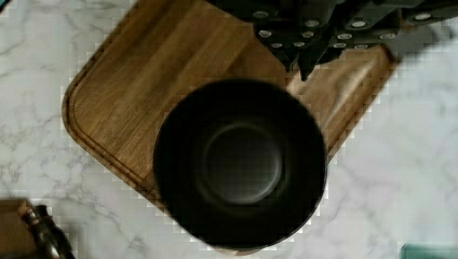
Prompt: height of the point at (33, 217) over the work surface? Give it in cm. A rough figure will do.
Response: 8 centimetres

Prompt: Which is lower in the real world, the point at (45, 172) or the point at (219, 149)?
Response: the point at (45, 172)

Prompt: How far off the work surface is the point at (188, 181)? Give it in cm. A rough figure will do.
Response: 4 centimetres

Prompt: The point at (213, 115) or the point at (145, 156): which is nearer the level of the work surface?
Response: the point at (145, 156)

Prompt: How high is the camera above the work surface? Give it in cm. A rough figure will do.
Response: 40 centimetres

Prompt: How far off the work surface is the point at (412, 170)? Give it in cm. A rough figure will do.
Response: 0 centimetres

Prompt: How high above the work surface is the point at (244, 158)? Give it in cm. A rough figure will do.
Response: 2 centimetres

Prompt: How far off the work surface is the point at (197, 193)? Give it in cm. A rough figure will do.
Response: 4 centimetres

